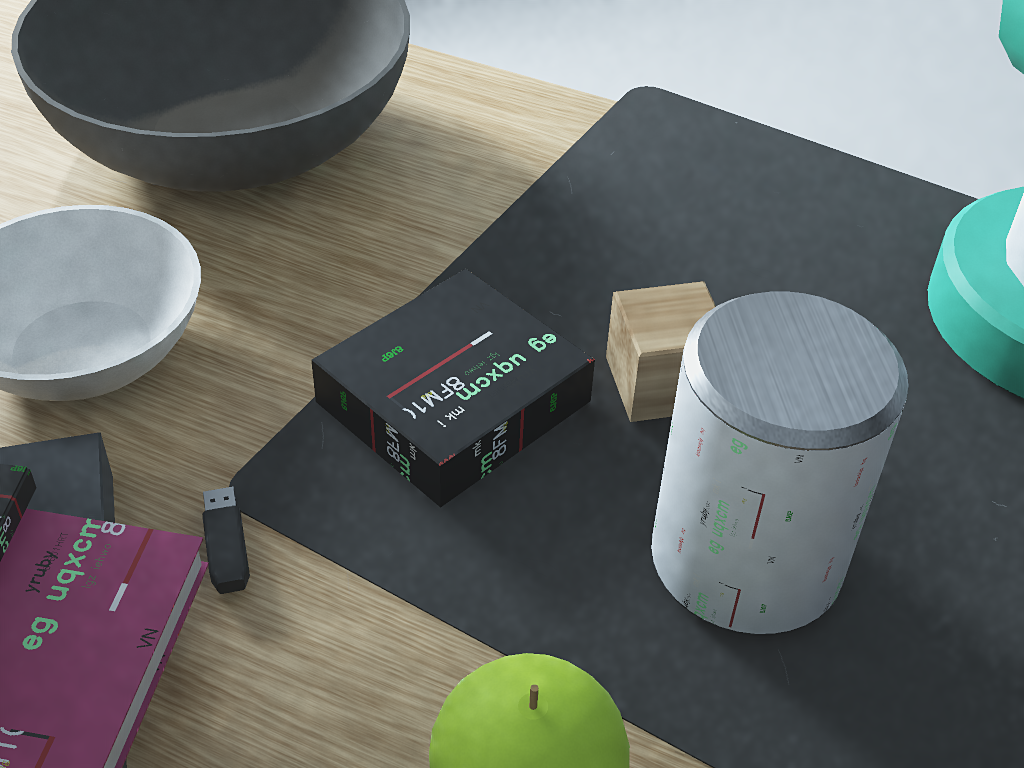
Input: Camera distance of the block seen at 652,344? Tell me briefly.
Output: Maybe 54.0 centimetres.
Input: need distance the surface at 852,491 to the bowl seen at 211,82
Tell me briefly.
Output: roughly 45.4 centimetres
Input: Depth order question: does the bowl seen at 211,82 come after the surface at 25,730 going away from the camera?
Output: yes
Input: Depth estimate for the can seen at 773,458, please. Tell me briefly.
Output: Roughly 41.8 centimetres from the viewpoint.
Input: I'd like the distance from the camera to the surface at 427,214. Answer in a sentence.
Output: The surface at 427,214 sits about 66.3 centimetres away.
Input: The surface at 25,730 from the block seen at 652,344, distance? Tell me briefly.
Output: approx 27.5 centimetres
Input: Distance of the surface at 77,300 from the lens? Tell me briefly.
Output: About 60.2 centimetres from the camera.
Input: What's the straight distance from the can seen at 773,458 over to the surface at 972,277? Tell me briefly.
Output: roughly 21.7 centimetres
